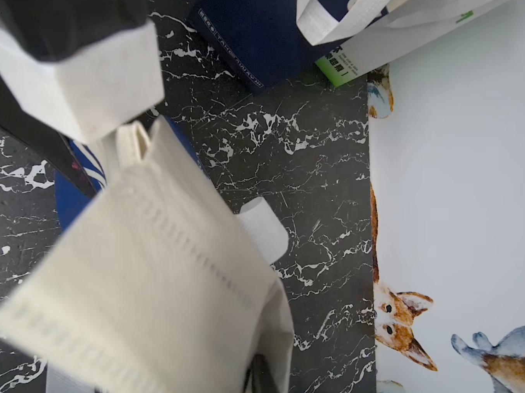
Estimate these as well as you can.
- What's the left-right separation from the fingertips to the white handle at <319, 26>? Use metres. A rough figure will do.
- right 0.06m
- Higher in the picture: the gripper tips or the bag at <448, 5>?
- the bag at <448, 5>
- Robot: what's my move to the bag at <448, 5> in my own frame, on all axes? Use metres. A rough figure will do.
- right 0.21m, up 0.15m and forward 0.27m
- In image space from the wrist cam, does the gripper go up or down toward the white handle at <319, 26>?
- up
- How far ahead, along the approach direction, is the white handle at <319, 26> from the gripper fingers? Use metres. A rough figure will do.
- 0.19m
